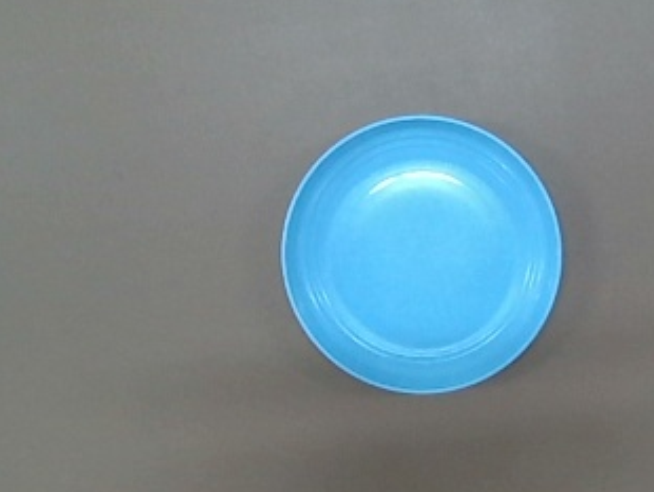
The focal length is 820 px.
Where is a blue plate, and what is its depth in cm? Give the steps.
Location: (422, 233)
Edge pixels: (283, 254), (560, 254)
Size in pixels = 560 - 283 = 277 px
Actual size ≈ 19.5 cm
Depth = focal length × actual size / size in pixels = 820 × 19.5 / 277 = 57.7 cm
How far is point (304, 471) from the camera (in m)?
0.62
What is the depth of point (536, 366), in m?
0.61
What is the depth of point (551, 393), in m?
0.61
